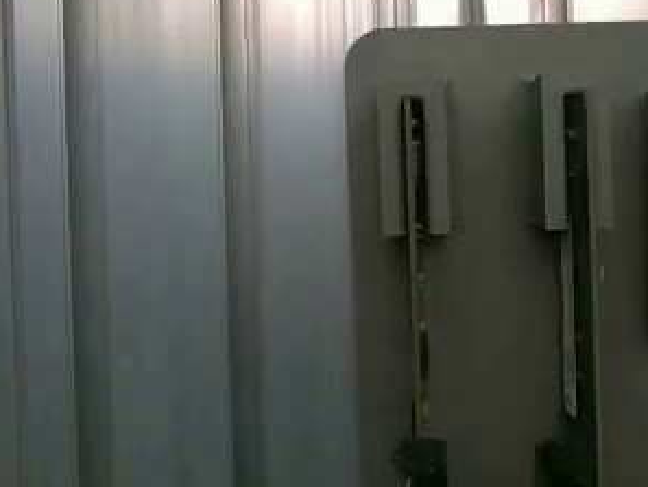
How far into the scene is pixel (166,470), counting from the camera, in mm? Tell me briefly.
=> It's 231 mm away.
Tell me the distance from the viewpoint to pixel (625,64). Report lengths in mm. Tell me briefly.
=> Depth: 201 mm.
Estimate the true distance between pixel (271,339) and pixel (254,409). Report lengths in mm. Tell me briefly.
=> roughly 19 mm
How far is pixel (254,409) from me, looking through this camera, in mm? Tell me briefly.
=> Roughly 227 mm from the viewpoint.
Would pixel (271,339) be more than 400 mm from the camera in this shot?
=> No.
Please tell me the depth of pixel (428,298) as seen from the camera. Report lengths in mm. Tell me briefly.
=> Depth: 211 mm.
